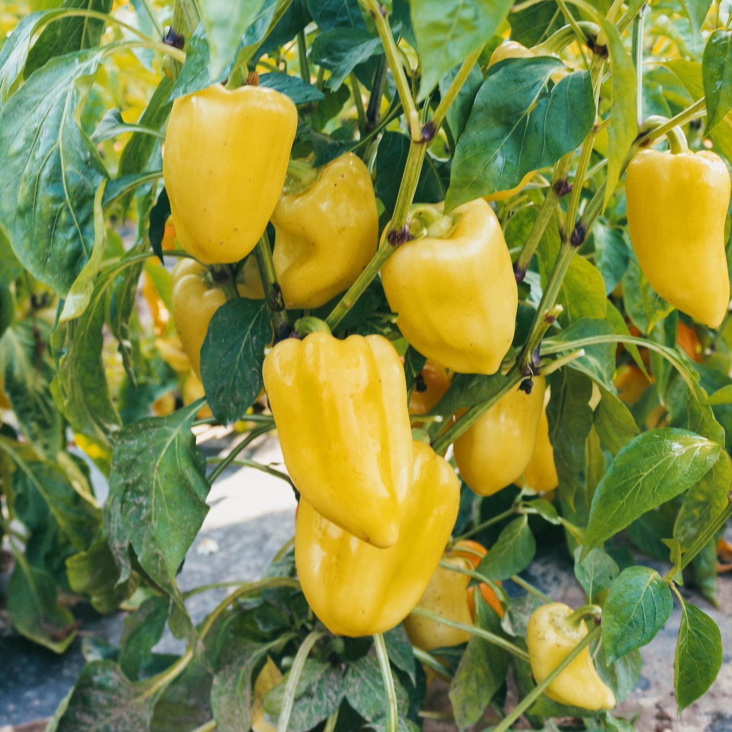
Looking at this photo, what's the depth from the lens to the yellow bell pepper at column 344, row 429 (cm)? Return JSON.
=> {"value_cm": 58.7}
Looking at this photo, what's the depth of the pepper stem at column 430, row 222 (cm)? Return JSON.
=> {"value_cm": 60.2}
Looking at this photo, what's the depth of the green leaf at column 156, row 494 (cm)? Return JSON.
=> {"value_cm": 68.6}
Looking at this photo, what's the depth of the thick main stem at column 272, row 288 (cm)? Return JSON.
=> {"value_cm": 66.1}
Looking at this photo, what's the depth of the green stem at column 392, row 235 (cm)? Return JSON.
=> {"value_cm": 59.4}
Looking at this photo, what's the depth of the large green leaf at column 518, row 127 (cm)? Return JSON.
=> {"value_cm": 58.4}
